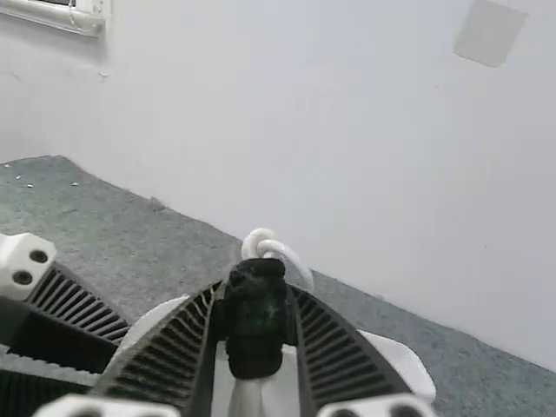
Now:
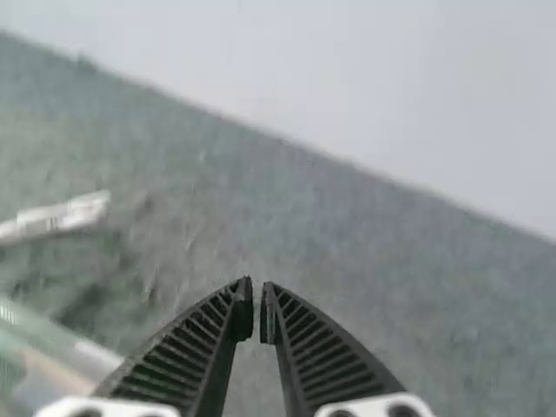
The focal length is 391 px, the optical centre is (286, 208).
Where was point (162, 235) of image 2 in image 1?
hidden
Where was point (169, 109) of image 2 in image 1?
[220, 238]
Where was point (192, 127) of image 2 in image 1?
[238, 254]
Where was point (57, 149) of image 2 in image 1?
[129, 274]
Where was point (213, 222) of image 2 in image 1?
hidden
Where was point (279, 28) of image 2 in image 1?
[313, 175]
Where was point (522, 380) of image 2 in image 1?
out of view
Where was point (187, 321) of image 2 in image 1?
on the gripper
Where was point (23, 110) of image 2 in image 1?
[104, 240]
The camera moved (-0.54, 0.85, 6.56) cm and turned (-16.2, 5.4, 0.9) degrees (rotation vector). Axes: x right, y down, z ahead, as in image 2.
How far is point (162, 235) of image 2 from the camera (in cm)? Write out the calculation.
Match in image 1: hidden, so can't triangulate
Estimated depth ≈ 33.9 cm
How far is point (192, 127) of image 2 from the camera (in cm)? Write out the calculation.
Match in image 1: (238, 254)
Lens distortion: small
With the camera's turn undone = (238, 254) rotated by (16.2, -5.4, -0.9) degrees = (199, 143)
Parallax in y = 143 - 127 = 16 px
Pixels from centre = 143 - 208 = -65 px
Depth = (focal length · move down - pixels from centre · move ahead) / parallax = (391 · 0.85 - (-65) · 6.56) / 16 = (332.35 - (-426.4)) / 16 = 758.75 / 16 = 47.4 cm
